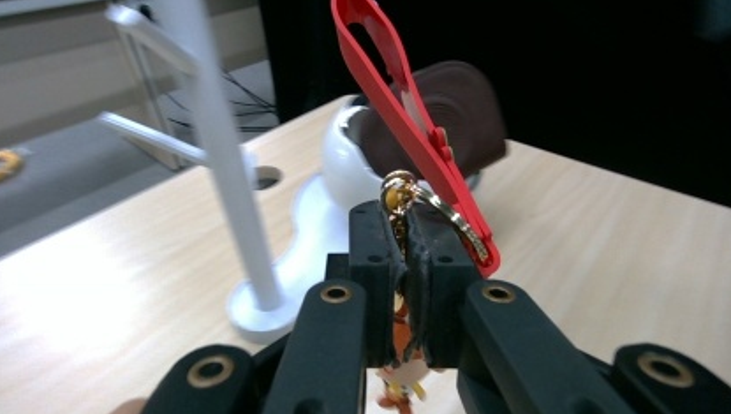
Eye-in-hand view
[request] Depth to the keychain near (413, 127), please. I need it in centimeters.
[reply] About 11.6 cm from the camera.
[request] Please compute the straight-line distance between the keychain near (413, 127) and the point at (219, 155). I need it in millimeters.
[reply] Just about 120 mm.
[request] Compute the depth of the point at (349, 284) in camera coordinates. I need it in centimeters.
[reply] I'd say 7.6 cm.
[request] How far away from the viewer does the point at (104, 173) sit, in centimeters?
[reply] It's roughly 159.9 cm from the lens.
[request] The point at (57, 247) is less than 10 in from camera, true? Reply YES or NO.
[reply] NO
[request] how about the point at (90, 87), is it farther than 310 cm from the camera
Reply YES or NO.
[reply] NO
